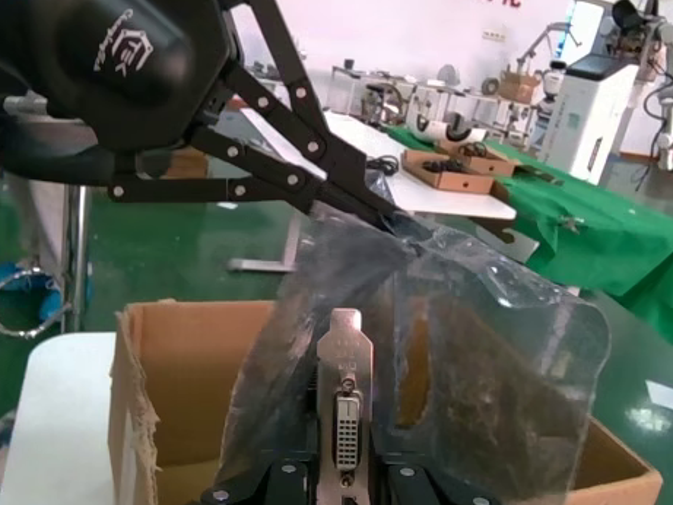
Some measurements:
what is the distance from camera to the surface at (x=476, y=31) minus the distance to the surface at (x=146, y=421)
Answer in centimeters. Roughly is fine.
=> approximately 668 cm
what is the distance from camera to the surface at (x=537, y=209) minus the distance to the surface at (x=253, y=175)
Answer in centimeters. Roughly is fine.
=> approximately 140 cm
what is the distance from camera to the surface at (x=397, y=162) minus the distance to the surface at (x=34, y=75)
Answer in centimeters. Roughly is fine.
=> approximately 154 cm
Please give distance of the surface at (x=397, y=162) from the surface at (x=253, y=175). Answer in centimeters. Roughly is fine.
=> approximately 156 cm
Check whether the distance from the camera to the surface at (x=56, y=437) is below 35 cm.
=> no
Measure the surface at (x=537, y=209) to the surface at (x=34, y=75), straight line. Answer in centimeters. Roughly is fine.
=> approximately 158 cm
